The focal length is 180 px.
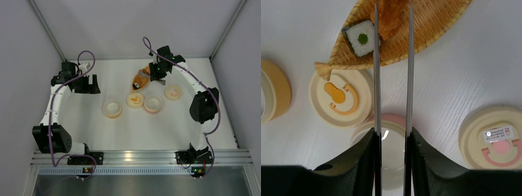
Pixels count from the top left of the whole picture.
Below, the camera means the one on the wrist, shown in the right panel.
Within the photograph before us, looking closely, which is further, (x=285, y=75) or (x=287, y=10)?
(x=285, y=75)

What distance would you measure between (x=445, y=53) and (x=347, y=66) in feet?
0.465

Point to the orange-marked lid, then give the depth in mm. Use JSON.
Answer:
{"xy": [339, 96], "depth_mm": 302}

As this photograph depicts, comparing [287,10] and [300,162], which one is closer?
[287,10]

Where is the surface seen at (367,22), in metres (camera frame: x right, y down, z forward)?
(-0.032, -0.100, 0.245)

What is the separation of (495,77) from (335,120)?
26.5 centimetres

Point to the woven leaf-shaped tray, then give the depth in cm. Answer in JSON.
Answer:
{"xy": [435, 19], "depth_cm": 24.6}

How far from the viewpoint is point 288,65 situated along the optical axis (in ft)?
1.088

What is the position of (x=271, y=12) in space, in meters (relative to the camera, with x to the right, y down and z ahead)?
(-0.200, -0.143, 0.315)

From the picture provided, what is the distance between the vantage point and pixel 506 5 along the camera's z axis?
0.235 meters

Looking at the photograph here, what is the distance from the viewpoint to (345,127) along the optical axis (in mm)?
315

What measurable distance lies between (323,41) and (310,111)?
0.131 meters

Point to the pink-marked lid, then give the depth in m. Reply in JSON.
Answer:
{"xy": [500, 136], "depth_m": 0.257}

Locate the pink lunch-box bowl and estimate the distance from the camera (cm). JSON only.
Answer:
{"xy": [393, 121], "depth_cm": 27.4}

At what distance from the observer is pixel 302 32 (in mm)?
310

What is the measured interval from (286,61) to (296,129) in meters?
0.132

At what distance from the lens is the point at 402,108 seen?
300 mm

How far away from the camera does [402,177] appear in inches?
11.52

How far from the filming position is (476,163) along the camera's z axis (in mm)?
282

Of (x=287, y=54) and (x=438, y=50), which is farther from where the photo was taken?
(x=287, y=54)

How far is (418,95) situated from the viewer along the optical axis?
0.289 meters
